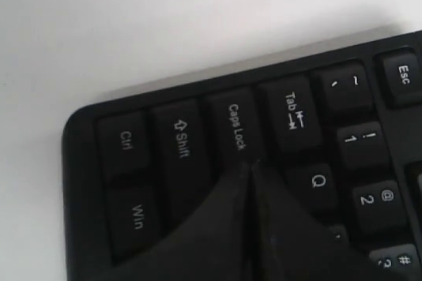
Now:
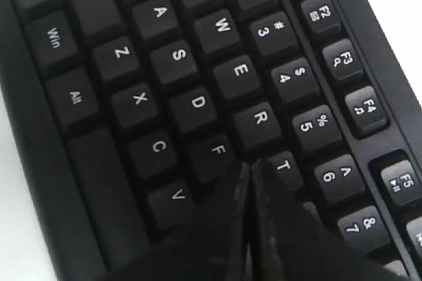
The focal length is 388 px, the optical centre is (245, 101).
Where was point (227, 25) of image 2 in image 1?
hidden
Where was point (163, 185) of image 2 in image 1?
out of view
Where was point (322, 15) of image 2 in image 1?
out of view
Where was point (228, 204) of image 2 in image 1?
on the gripper
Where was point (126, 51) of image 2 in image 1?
hidden
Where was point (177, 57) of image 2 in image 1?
hidden
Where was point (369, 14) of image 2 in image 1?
out of view
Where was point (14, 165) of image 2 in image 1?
out of view
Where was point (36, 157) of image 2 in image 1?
out of view
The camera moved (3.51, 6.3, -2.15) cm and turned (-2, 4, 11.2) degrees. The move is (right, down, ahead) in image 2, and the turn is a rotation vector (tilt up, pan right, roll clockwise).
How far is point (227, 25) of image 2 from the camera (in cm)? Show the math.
In image 1: hidden, so can't triangulate
Estimated depth ≈ 14.5 cm
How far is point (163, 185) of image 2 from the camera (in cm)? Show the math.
In image 1: out of view, so can't triangulate
Estimated depth ≈ 13.8 cm
